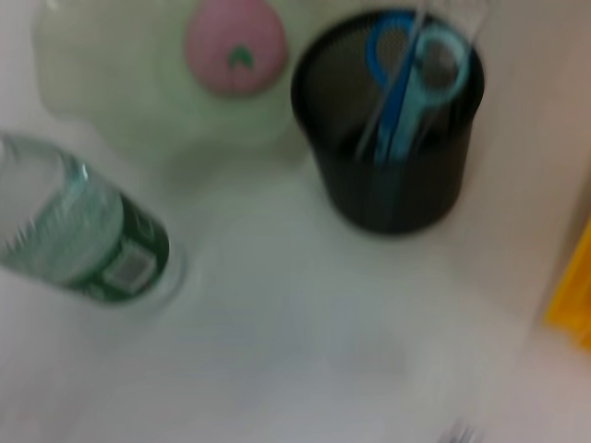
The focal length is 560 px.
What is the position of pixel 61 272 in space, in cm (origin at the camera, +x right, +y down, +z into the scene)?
(-10.7, 2.2, 25.1)

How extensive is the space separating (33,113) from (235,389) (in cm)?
25.0

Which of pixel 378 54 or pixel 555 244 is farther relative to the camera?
pixel 555 244

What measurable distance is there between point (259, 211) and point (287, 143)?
0.049 meters

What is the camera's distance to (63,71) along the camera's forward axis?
0.365m

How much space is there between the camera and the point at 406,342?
294mm

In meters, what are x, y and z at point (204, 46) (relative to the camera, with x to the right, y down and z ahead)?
(-0.059, -0.108, 0.343)

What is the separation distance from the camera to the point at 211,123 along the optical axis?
36.6 cm

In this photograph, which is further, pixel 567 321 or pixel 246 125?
pixel 246 125

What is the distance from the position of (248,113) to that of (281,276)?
0.369ft

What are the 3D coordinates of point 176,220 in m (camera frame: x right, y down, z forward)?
(-0.077, -0.002, 0.347)

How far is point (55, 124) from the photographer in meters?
0.396

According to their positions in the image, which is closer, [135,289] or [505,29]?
[135,289]

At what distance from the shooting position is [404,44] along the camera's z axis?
0.255 metres

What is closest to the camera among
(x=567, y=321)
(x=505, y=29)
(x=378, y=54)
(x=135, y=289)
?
(x=567, y=321)

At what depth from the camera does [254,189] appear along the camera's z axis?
34.5 centimetres

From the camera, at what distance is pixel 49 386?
0.323 m

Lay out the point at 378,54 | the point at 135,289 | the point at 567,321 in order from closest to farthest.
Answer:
the point at 567,321 → the point at 378,54 → the point at 135,289

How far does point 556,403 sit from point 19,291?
310 mm

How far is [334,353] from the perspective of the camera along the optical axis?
0.299 meters

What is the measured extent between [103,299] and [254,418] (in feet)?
0.328

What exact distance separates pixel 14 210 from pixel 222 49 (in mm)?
168

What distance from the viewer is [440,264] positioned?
30.6cm
